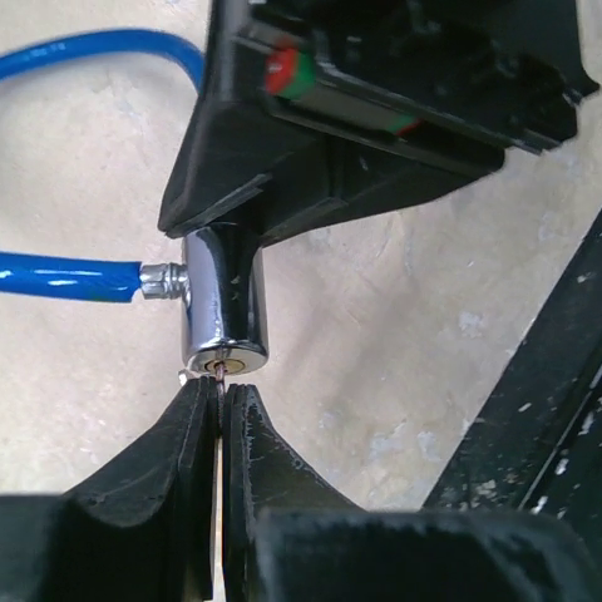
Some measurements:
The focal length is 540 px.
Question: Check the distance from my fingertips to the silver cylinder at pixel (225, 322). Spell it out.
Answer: two centimetres

